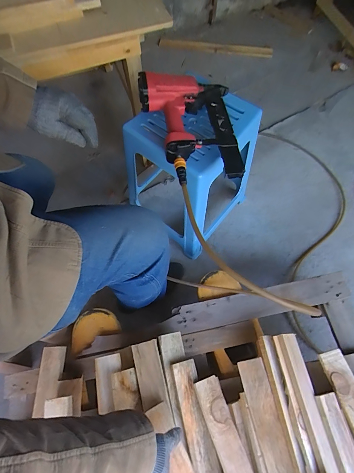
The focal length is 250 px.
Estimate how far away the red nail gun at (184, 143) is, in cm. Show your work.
Endpoints: (139, 73), (242, 175)
Physical size ≈ 36.8 cm
Size in the image = √((242 − 139)² + (175 − 73)²) = 145 px
Depth = focal length × physical size ÷ size in the image = 250 × 36.8 ÷ 145 = 63.4 cm
